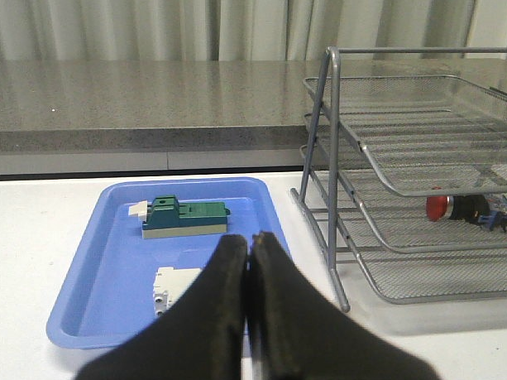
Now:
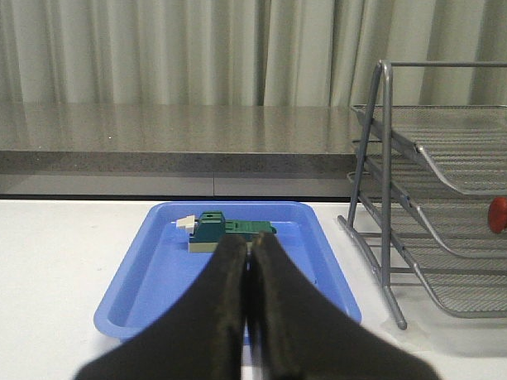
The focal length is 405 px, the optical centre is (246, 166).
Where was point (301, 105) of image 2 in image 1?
[257, 59]
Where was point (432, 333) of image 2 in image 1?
[372, 313]
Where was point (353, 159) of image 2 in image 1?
[306, 129]
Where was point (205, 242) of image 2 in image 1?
[159, 228]
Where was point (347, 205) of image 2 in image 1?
[300, 176]
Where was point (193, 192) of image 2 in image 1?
[146, 167]
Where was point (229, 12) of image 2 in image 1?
out of view
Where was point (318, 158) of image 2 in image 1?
[271, 130]
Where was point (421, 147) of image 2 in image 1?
[365, 146]
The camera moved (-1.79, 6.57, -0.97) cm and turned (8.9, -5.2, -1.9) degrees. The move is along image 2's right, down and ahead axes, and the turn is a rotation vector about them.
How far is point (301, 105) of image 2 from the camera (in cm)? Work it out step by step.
Match in image 1: (257, 59)
Lens distortion: small
With the camera's turn undone = (257, 59) rotated by (-8.9, 5.2, 1.9) degrees = (296, 125)
Disparity in y = 125 - 105 = 20 px
Pixels from centre = 125 - 166 = -41 px
Depth = (focal length × move down - pixels from centre × move ahead) / disparity = (405 × 6.57 - (-41) × (-0.97)) / 20 = (2660.85 - 39.77) / 20 = 2621.08 / 20 = 131.1 cm
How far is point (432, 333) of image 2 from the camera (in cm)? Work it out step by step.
Match in image 1: (372, 313)
Lens distortion: small
With the camera's turn undone = (372, 313) rotated by (-8.9, 5.2, 1.9) degrees = (418, 401)
Disparity in y = 401 - 333 = 68 px
Pixels from centre = 401 - 166 = 235 px
Depth = (focal length × move down - pixels from centre × move ahead) / disparity = (405 × 6.57 - 235 × (-0.97)) / 68 = (2660.85 - (-227.95)) / 68 = 2888.8 / 68 = 42.5 cm
